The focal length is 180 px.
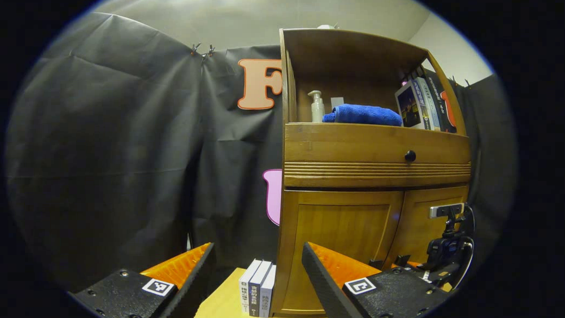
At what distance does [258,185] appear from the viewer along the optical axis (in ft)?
2.348

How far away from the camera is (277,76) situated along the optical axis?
30.67 inches

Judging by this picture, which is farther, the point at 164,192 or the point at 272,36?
the point at 272,36

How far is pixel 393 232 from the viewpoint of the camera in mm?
304

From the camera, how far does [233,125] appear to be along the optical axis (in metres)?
0.724

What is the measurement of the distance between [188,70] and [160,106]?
30.4 cm

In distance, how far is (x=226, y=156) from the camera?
2.259ft

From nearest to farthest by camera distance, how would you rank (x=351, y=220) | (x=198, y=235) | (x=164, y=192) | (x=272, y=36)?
(x=351, y=220) → (x=164, y=192) → (x=198, y=235) → (x=272, y=36)

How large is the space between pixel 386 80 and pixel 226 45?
3.012 feet

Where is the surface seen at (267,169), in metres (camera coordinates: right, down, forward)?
(-0.062, 0.052, 0.723)

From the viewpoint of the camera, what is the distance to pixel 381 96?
651 millimetres

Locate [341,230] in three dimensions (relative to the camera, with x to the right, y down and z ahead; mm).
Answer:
(129, 165, 321)

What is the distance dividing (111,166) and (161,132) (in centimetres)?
22.7

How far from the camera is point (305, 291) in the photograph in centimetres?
32.9

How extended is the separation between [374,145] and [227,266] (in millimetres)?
820

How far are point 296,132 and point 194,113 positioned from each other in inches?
19.43

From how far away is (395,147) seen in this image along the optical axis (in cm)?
30.8

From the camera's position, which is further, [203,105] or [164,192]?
[203,105]

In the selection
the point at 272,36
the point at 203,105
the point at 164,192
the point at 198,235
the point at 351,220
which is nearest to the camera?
the point at 351,220

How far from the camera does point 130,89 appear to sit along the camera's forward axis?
35.6 centimetres

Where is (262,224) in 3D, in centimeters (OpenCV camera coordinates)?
(-8.0, 32.2, 70.4)

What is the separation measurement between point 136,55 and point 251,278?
0.940 metres
